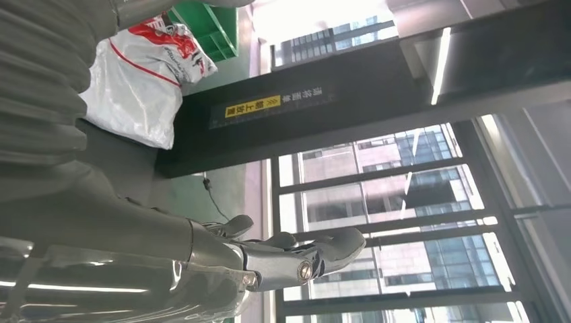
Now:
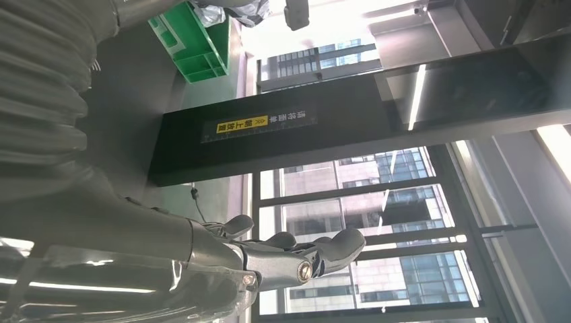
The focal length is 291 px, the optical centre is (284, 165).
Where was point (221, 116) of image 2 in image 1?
[230, 99]
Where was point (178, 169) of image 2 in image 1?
[187, 158]
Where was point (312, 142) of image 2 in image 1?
[330, 122]
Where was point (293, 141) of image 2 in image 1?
[309, 122]
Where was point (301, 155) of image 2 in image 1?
[318, 137]
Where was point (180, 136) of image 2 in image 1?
[187, 122]
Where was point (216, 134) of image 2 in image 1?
[225, 119]
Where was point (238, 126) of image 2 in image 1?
[248, 109]
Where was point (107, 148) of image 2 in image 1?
[108, 138]
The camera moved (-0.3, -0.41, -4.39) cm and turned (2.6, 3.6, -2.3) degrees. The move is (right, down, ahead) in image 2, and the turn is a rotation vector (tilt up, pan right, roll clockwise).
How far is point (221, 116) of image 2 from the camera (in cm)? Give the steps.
Match in image 1: (230, 99)
Lens distortion: small
Corrected for the turn = (230, 99) rotated by (-2.6, -3.6, 2.3) degrees = (214, 109)
Parallax in x = 214 - 221 = -7 px, too small to triangulate
Estimated depth ≈ 55.0 cm
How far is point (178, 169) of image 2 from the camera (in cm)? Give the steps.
Match in image 1: (187, 158)
Lens distortion: small
Corrected for the turn = (187, 158) rotated by (-2.6, -3.6, 2.3) degrees = (166, 167)
Parallax in x = 166 - 178 = -12 px
Pixels from centre = 166 - 284 = -118 px
Depth = (focal length * move right - pixels from centre * move ahead) / parallax = (291 * (-0.3) - (-118) * (-4.39)) / (-12) = (-87.3 - 518.02) / (-12) = -605.32 / (-12) = 50.4 cm
